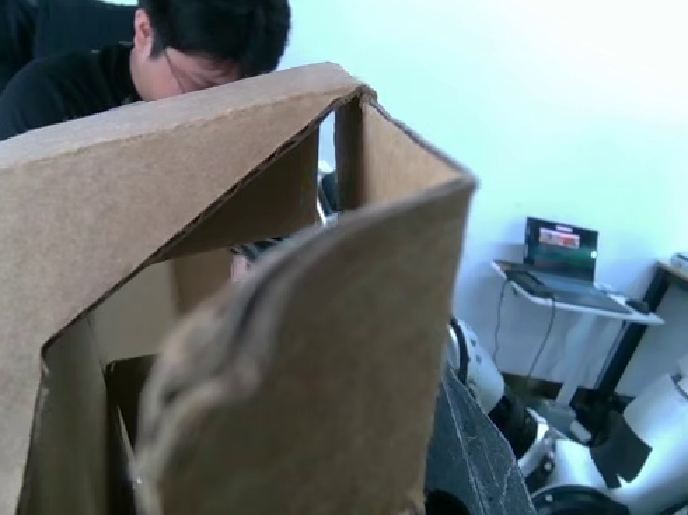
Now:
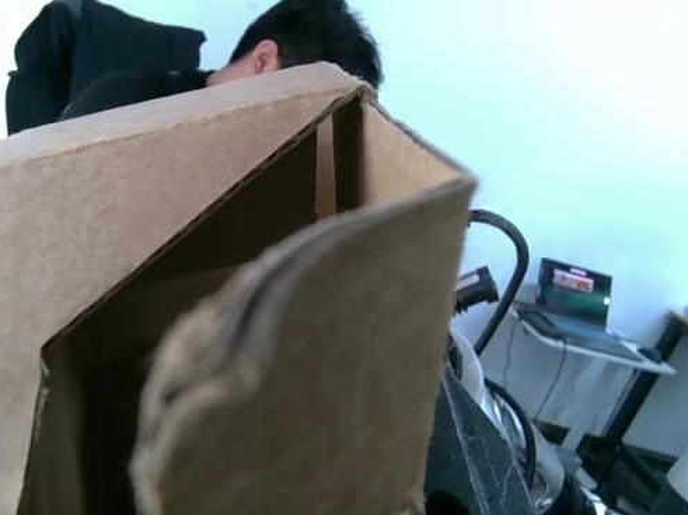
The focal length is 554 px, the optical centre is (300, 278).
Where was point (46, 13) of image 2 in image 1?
[2, 2]
